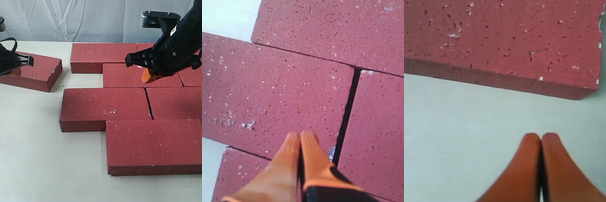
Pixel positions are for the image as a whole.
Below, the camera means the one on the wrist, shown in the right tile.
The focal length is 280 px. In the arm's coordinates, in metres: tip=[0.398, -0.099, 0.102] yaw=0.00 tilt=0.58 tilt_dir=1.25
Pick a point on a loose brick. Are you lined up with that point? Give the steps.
Loose brick: at (480, 18)
Spot straight below the gripper: (510, 144)
Error right in the image ≈ -0.028 m
Error up in the image ≈ 0.088 m
Image right, in the arm's axes = (cos(yaw), sin(yaw)) = (cos(0.00), sin(0.00)) = (1.000, 0.000)
Image up, in the arm's axes = (-sin(yaw), cos(yaw)) = (0.000, 1.000)
Move = error right × image right + error up × image up = -0.028 × (1.000, 0.000) + 0.088 × (0.000, 1.000) = (-0.028, 0.088) m
Goal = tip + move = (0.398, -0.099) + (-0.028, 0.088) = (0.370, -0.011) m
Distance to move = √((-0.028)² + 0.088²) = 0.092 m
Lined up (within 0.02 m)? 0.092 ≥ 0.02, so no
